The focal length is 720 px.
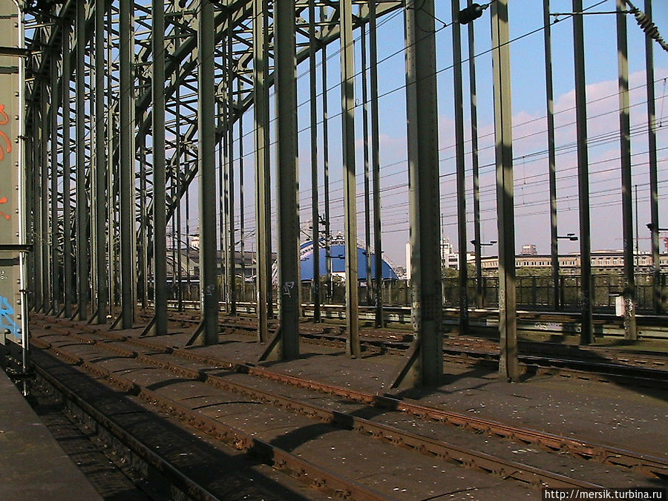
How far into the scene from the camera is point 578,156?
70.4 feet

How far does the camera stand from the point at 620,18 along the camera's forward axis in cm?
2339

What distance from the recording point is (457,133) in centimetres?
2581

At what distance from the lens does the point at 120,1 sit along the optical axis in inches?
1278

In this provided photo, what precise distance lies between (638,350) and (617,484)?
11.1 m

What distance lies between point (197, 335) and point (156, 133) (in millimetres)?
8768

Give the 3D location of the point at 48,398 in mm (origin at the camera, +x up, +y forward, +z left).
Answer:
(-3162, 15508, 6109)

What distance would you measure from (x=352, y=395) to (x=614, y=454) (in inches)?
226

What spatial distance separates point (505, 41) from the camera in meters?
14.2

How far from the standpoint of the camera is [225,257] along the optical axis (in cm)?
4656

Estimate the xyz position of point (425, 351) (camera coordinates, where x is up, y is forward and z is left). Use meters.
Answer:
(-1.92, 13.81, -1.75)

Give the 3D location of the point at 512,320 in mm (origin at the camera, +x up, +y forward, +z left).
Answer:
(-1344, 13961, -3440)

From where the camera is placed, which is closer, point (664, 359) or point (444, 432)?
point (444, 432)

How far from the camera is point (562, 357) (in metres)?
17.6

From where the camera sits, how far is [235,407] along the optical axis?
42.3ft

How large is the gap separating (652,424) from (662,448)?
1467 mm

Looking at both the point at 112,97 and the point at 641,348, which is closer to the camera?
the point at 641,348

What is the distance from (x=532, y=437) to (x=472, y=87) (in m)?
22.3

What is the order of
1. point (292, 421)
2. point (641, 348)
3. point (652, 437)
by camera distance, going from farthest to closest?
point (641, 348), point (292, 421), point (652, 437)

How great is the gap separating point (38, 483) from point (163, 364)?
1432 centimetres

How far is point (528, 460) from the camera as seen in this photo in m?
8.61

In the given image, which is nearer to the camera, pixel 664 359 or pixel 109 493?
pixel 109 493

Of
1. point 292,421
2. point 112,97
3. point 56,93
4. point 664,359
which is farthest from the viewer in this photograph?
point 56,93
